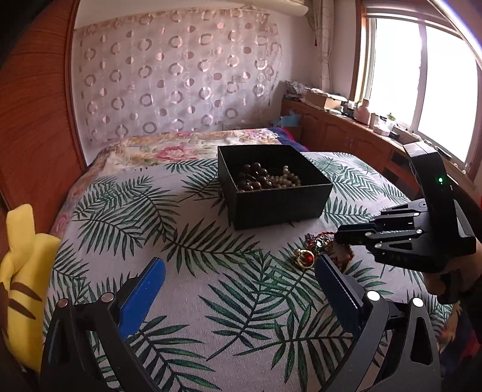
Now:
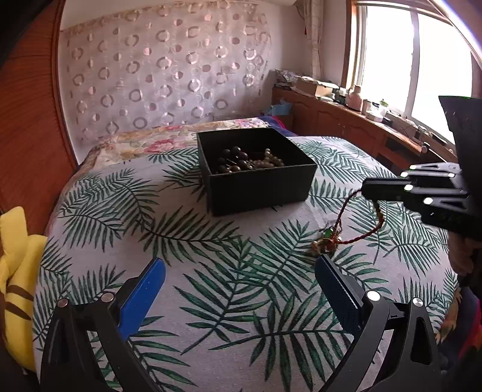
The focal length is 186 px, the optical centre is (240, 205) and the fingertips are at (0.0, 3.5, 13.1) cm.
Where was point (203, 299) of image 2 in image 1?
[228, 309]
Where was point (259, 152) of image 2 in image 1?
[276, 168]
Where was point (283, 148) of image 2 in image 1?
[299, 165]
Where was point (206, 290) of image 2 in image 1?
[231, 300]
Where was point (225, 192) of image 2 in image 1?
[248, 207]
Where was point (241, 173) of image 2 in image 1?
[264, 191]
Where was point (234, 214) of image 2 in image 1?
[255, 228]
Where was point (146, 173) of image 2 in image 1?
[165, 182]
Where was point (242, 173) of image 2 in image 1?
[265, 191]
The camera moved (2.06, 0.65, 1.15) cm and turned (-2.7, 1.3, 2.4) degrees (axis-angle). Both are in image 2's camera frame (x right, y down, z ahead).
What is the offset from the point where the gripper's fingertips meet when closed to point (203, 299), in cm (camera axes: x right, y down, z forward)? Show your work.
Match in image 1: (228, 309)
Lens distortion: too large to triangulate
Depth by eye ~ 14.0 cm
Right of the camera ~ -3.1 cm
Down from the camera ~ 8.0 cm
Offset = (right, down, depth) - fingertips = (-3.1, 8.0, 14.0) - (0.0, 3.5, 13.1) = (-3.1, 4.5, 0.9) cm
Between the fingers? no
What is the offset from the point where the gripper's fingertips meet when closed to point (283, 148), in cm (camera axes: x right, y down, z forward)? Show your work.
Match in image 1: (299, 165)
Lens distortion: too large to triangulate
Depth by eye ~ 26.8 cm
Right of the camera ~ 6.6 cm
Down from the camera ~ -8.6 cm
Offset = (right, down, depth) - fingertips = (6.6, -8.6, 26.8) - (0.0, 3.5, 13.1) = (6.6, -12.1, 13.7) cm
Between the fingers? no
